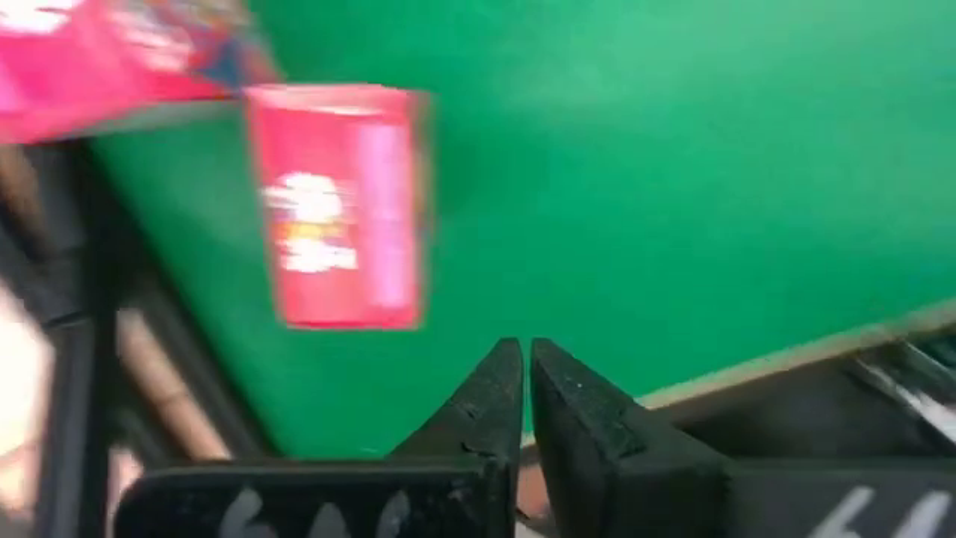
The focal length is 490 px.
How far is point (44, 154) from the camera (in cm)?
21.9
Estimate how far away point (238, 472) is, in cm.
3.5
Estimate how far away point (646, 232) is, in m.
0.286
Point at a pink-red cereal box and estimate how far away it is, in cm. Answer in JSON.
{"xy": [332, 202], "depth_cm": 14.1}
